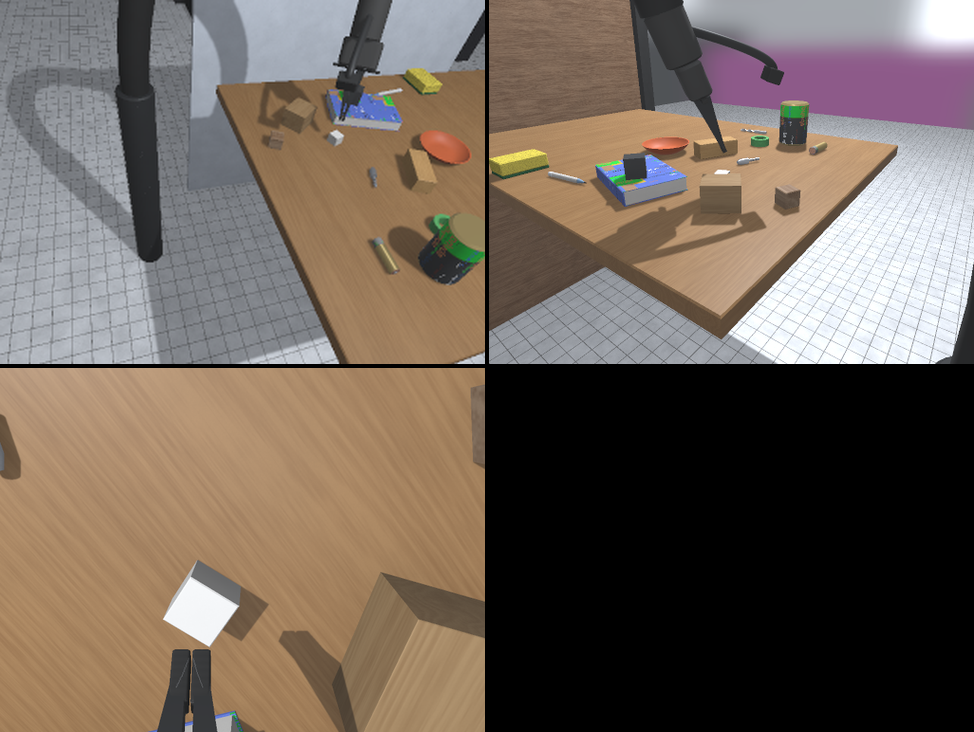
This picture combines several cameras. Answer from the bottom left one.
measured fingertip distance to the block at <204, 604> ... 1.6 inches
